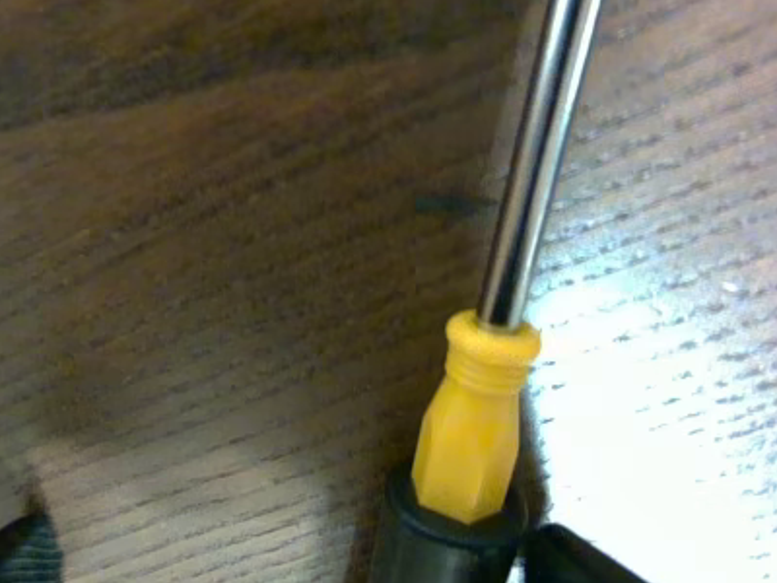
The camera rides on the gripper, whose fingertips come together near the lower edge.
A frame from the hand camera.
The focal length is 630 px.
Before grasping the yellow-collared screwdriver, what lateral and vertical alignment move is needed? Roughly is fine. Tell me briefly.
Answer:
Correction is 20 millimetres right and 18 millimetres up.
